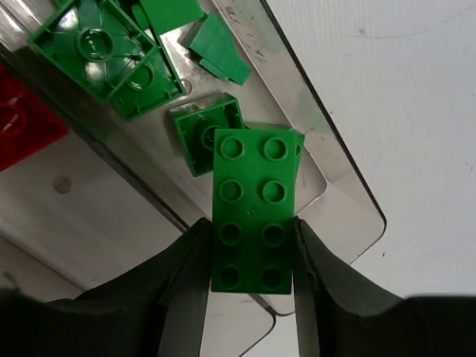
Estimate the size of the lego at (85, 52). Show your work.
Actual size ≈ 3.1 cm
Edge pixels: (65, 73), (124, 14)
Size in pixels = √((124 - 65)² + (73 - 14)²) = 83 px
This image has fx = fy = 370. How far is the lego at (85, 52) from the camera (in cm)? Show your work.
Distance from the camera = focal length · actual size / size in pixels = 370 · 3.1 / 83 = 13.8 cm
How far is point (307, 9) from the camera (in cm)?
19.9
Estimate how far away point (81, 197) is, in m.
0.192
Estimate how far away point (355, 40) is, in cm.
21.8
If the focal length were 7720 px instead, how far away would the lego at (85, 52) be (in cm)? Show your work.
Distance from the camera = focal length · actual size / size in pixels = 7720 · 3.1 / 83 = 288.3 cm
